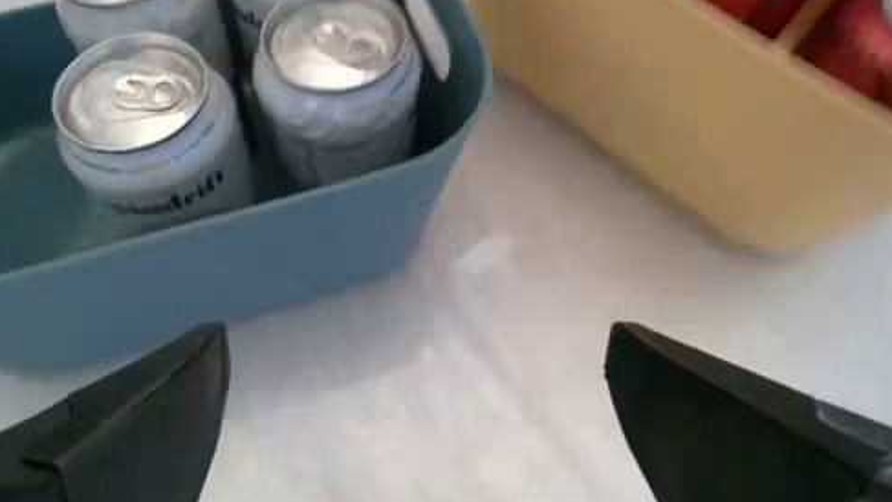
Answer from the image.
Question: tool tip to the yellow bin at x=781, y=152, in tool frame
(in mm) Roughly is fine. Don't use digits.
Answer: one hundred sixty-one millimetres to the right, then six millimetres up, then one hundred fifty-three millimetres forward

Question: From the hand camera, give the red soda can at x=885, y=48's vertical offset from the gripper centerline. (in mm) Roughly is fine. Don't use digits.
Answer: forty-eight millimetres up

Question: L/R offset to the red soda can at x=885, y=48 from the tips (mm)? Roughly is fine. Don't use digits.
Answer: one hundred eighty-five millimetres to the right

Question: How far back from the lens is the red soda can at x=885, y=48 (mm)? Roughly is fine. Don't use digits.
Answer: two hundred twenty-six millimetres

